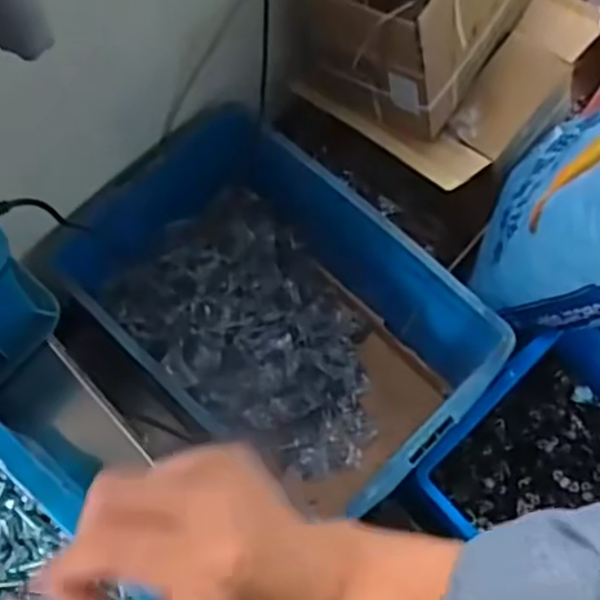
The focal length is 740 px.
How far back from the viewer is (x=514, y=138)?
132.5 centimetres

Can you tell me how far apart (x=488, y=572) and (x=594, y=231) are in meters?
0.634

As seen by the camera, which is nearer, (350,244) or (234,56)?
(234,56)

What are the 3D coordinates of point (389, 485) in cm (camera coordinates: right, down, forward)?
(12.6, 26.3, 104.5)

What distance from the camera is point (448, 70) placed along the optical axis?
1.191m

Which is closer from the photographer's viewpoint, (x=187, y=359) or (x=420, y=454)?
(x=420, y=454)

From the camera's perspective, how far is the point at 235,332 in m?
1.458

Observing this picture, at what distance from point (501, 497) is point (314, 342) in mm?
461

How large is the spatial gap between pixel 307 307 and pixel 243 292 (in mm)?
145

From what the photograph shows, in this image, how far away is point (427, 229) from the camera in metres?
1.485

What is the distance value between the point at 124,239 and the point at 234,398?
0.378 meters

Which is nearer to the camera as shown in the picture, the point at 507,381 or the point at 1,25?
the point at 1,25

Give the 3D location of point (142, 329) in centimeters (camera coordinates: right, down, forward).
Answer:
(-30.2, 5.7, 141.4)

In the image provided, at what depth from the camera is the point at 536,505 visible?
1.257m

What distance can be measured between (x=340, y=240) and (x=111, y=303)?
17.31 inches

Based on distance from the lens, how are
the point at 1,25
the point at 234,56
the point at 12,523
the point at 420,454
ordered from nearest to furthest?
the point at 12,523 → the point at 1,25 → the point at 420,454 → the point at 234,56

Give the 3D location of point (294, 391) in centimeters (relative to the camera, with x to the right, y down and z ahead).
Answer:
(-1.0, 17.9, 144.3)

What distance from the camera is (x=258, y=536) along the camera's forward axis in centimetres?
28.5

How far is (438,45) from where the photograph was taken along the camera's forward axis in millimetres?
1154

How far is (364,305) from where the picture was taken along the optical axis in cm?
148.5

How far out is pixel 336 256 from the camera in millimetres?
1445

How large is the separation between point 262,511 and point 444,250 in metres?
1.235

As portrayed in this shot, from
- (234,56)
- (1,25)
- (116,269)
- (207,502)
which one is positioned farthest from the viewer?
(116,269)
